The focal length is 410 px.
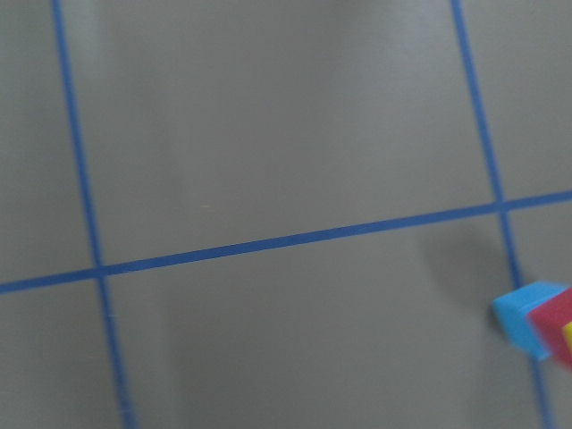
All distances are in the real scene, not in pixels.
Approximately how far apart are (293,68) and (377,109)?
0.092 metres

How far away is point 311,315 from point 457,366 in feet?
0.487

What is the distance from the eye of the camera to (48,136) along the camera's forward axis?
41.2cm

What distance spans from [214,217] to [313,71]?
0.173 m

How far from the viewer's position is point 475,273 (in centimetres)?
40.1

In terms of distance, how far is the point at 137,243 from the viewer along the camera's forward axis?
1.337 feet

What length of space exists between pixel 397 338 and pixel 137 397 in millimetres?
260

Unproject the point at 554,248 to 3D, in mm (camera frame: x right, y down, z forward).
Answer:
(260, 31, 401)

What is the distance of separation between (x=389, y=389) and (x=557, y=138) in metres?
0.294

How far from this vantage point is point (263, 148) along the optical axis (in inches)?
16.01

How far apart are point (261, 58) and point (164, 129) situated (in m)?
0.119

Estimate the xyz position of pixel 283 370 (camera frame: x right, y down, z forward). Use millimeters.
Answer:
(-2, 150, 402)

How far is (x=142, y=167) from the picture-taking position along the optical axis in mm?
409

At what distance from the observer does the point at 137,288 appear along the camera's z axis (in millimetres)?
407

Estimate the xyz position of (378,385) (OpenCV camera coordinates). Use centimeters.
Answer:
(8.9, 16.4, 40.0)

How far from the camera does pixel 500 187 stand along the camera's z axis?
402 millimetres

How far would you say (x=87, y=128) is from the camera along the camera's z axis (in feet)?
1.349

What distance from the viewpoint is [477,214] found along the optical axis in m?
0.403
